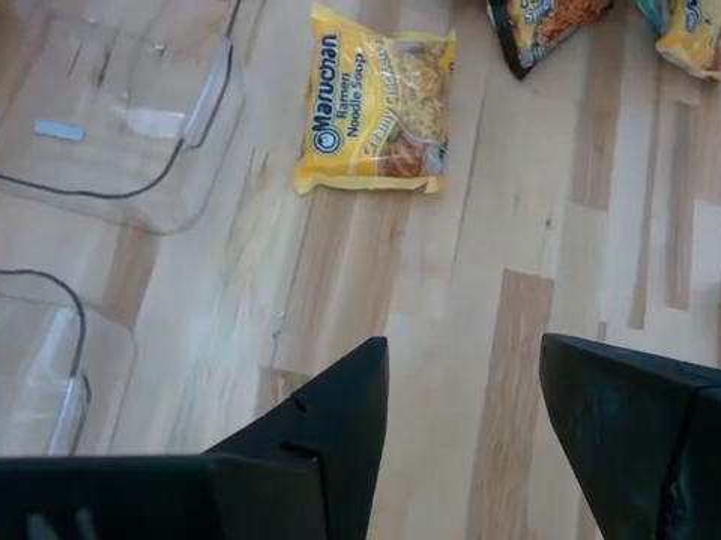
the yellow packet at column 376, row 129 offset from gripper (L/R) = 4.4 centimetres left
vertical aim offset for the yellow packet at column 376, row 129, gripper frame = 3.3 centimetres up
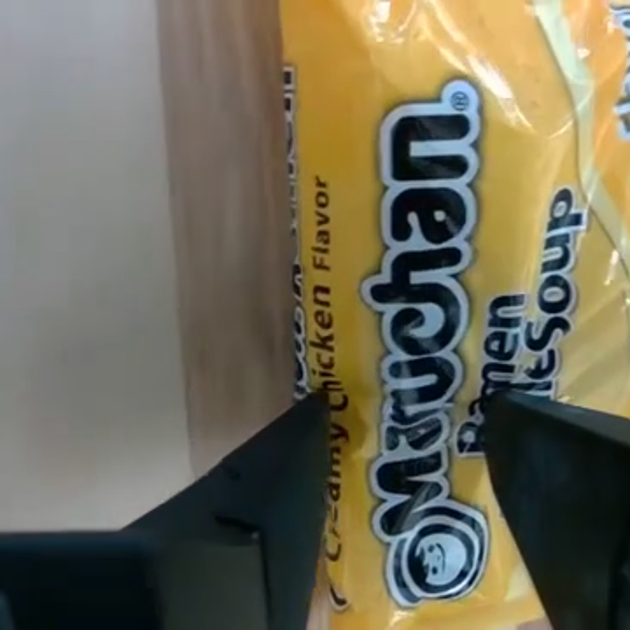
the yellow packet offset from gripper (L/R) = 1.4 centimetres right
vertical aim offset for the yellow packet, gripper frame = 4.0 centimetres up
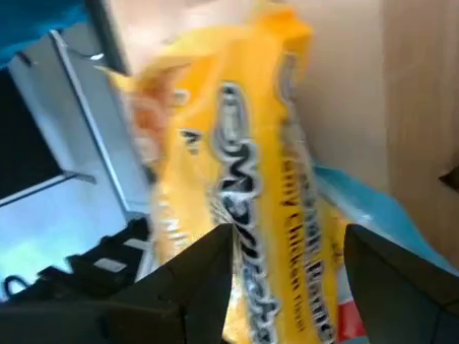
the yellow packet at column 234, row 166 offset from gripper (L/R) = 1.8 centimetres left
vertical aim offset for the yellow packet at column 234, row 166, gripper frame = 2.6 centimetres up
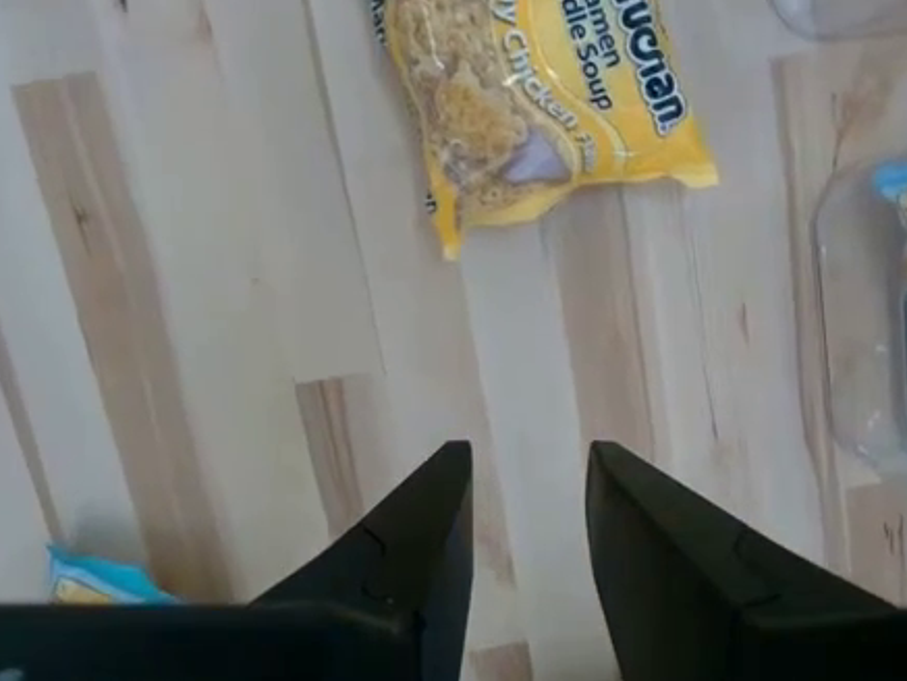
the yellow packet at column 532, row 61 offset from gripper (L/R) = 1.5 centimetres right
vertical aim offset for the light-blue Maruchan packet at column 90, row 580, gripper frame = 15.0 centimetres down
